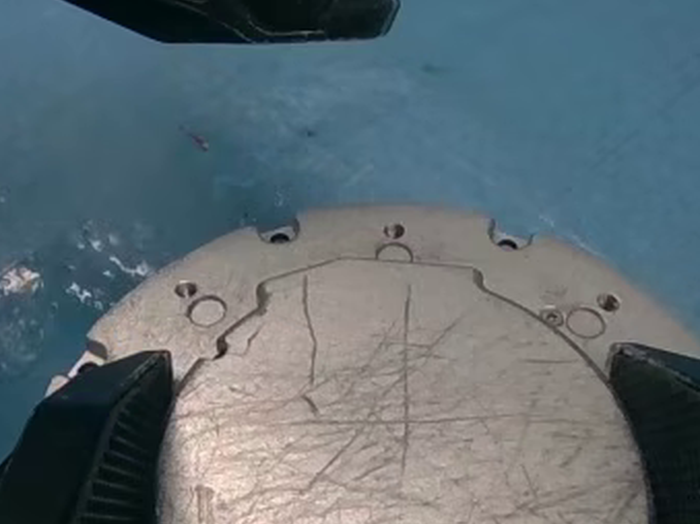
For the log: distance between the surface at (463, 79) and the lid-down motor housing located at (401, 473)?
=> They're about 13 cm apart.
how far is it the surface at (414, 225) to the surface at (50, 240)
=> About 9 cm apart.
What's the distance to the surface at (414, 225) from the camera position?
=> That's 12 cm.
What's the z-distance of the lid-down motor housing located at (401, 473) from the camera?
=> About 9 cm from the camera.
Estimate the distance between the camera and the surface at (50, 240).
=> It's roughly 17 cm from the lens.
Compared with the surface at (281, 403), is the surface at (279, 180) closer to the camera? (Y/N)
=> N
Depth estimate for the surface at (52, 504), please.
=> Approximately 7 cm.
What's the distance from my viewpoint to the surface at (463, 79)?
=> About 20 cm from the camera.
